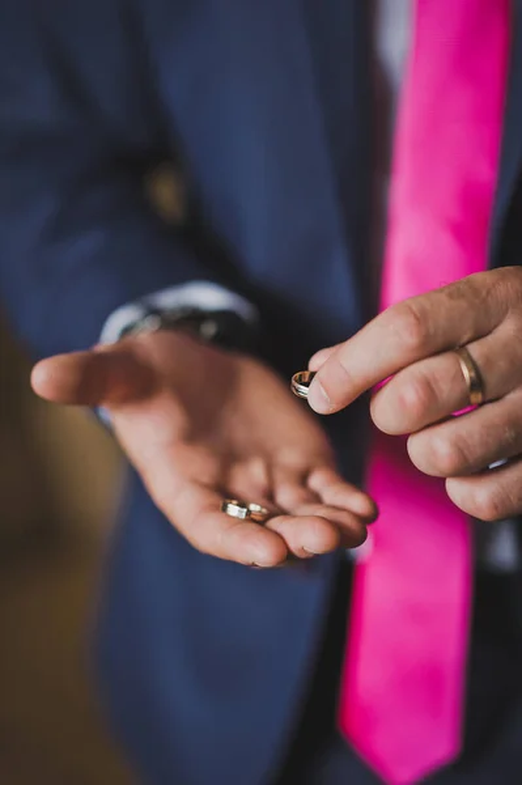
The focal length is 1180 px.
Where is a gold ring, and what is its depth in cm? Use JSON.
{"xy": [471, 376], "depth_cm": 42.9}
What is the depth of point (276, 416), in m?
0.567
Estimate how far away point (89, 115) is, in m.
0.766
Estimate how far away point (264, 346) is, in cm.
63.0
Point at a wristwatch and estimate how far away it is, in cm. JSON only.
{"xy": [198, 326], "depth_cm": 62.4}
